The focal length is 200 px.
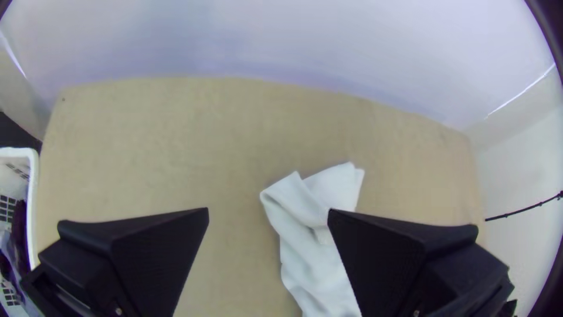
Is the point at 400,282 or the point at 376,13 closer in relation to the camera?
the point at 400,282

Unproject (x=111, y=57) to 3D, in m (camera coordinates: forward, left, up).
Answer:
(0.309, 0.355, 0.239)

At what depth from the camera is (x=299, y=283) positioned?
0.702 feet

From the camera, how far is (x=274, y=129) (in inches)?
10.92

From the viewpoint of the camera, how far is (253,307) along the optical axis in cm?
19.8

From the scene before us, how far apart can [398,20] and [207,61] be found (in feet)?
1.356

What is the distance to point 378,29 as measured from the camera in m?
0.296

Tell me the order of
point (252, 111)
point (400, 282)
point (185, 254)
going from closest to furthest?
point (400, 282) → point (185, 254) → point (252, 111)

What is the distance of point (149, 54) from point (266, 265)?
45.0 centimetres

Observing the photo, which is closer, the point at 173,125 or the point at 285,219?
the point at 285,219

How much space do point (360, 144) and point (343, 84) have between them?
243 millimetres

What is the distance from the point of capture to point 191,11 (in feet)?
0.866

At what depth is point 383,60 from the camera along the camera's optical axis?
379mm

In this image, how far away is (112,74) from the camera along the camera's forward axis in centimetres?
35.7

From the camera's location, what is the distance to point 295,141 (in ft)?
0.915

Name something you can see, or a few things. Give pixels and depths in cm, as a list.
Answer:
- cloth (311, 253): 20.6 cm

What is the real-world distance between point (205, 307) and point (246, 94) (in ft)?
0.963

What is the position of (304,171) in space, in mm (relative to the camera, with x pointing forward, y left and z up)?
(268, -49, -12)
